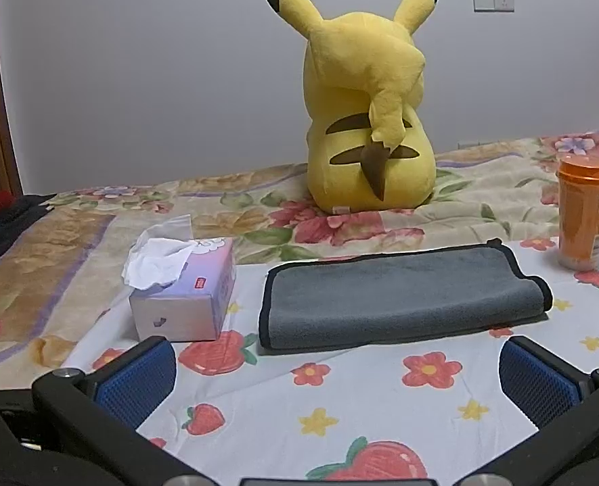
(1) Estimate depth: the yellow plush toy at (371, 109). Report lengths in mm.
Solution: 805
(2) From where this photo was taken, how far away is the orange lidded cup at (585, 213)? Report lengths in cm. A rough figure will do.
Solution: 53
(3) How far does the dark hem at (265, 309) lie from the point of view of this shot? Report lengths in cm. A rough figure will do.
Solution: 53
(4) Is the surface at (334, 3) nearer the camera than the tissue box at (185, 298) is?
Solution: no
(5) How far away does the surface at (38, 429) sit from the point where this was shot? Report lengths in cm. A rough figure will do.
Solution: 9
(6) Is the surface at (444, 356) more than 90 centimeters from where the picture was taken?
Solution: no
